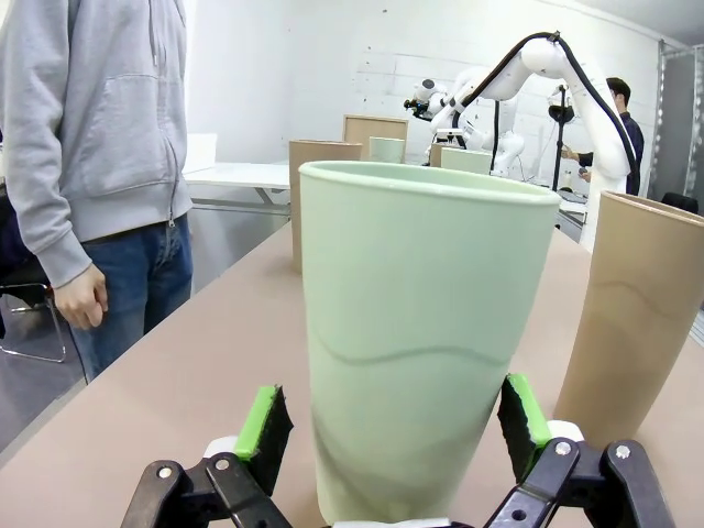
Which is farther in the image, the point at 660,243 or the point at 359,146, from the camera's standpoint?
the point at 359,146

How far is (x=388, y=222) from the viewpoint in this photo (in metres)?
0.087

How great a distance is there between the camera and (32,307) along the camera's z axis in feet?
6.604

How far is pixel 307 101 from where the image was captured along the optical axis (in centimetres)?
345.6

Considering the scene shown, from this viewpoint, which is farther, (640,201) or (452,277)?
(640,201)

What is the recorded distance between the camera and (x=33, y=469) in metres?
0.157

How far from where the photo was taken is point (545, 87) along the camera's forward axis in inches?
120.76

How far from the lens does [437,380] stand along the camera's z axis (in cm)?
10.4

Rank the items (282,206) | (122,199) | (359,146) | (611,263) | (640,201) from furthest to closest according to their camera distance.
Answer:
(282,206)
(122,199)
(359,146)
(640,201)
(611,263)

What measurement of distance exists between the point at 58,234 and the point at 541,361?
0.635 meters

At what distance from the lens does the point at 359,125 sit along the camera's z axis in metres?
2.370

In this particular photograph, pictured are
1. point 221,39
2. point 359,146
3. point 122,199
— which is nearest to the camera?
point 359,146

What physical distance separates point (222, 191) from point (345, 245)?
1.415 m

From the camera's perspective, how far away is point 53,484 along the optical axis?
6.03 inches

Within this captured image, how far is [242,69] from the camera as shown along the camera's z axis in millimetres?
2366

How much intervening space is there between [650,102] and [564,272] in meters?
4.212

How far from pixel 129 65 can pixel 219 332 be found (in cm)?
48.2

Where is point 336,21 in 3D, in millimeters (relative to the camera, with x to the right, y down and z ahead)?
(-160, -2320, 3174)

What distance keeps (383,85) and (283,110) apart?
941 mm

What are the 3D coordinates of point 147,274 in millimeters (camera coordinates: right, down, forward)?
(-384, 3, 680)

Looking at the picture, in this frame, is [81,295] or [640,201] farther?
[81,295]

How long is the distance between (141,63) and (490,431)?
2.252 ft

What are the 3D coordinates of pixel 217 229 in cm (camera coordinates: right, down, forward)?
(-84.3, -27.1, 236.6)
